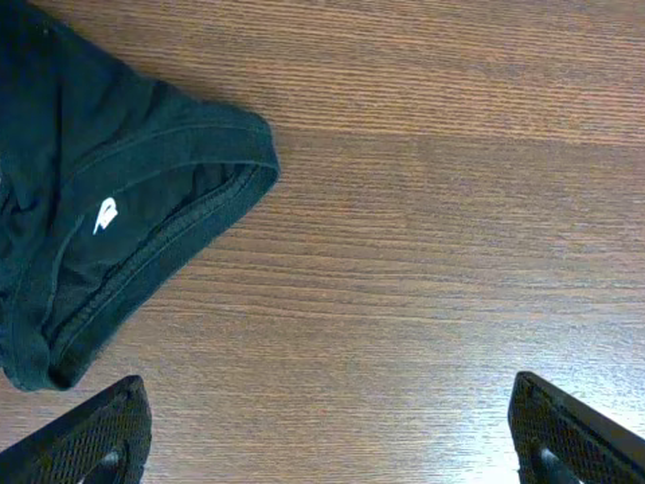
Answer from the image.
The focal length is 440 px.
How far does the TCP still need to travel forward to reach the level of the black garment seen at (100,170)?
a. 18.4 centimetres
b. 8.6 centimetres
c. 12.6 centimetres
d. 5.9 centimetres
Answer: c
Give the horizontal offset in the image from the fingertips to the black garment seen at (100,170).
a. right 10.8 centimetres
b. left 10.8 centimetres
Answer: b
